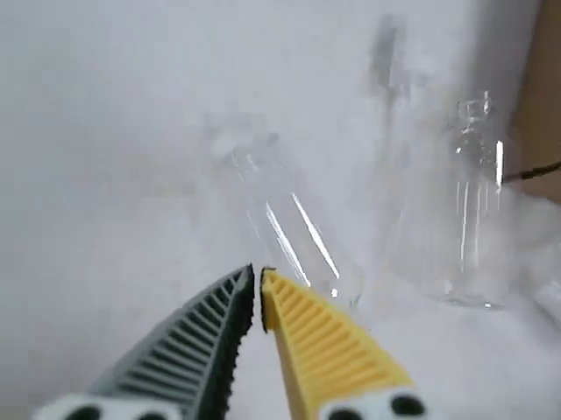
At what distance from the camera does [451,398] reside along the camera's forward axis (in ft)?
0.723

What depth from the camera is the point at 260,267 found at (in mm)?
231

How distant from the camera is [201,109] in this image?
0.243m

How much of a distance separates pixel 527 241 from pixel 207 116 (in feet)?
0.659

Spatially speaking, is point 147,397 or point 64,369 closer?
point 147,397

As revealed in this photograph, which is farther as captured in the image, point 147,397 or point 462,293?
point 462,293

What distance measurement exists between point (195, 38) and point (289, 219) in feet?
0.425

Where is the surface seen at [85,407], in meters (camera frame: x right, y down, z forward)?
(-0.036, 0.035, 0.072)

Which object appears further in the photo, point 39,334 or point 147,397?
point 39,334

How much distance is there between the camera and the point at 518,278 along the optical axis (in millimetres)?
225

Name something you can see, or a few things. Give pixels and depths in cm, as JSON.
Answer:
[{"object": "box", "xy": [541, 88], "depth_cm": 21.8}, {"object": "uncapped bottle", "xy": [473, 219], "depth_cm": 22.9}]

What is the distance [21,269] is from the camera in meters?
0.233

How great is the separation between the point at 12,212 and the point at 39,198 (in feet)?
0.057

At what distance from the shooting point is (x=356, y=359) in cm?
9.1

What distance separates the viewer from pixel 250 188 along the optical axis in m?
0.236

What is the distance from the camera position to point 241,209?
0.235 metres

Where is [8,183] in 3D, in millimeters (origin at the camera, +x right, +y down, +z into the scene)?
(-166, -18, 241)

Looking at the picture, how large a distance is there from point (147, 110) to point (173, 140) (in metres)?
0.025
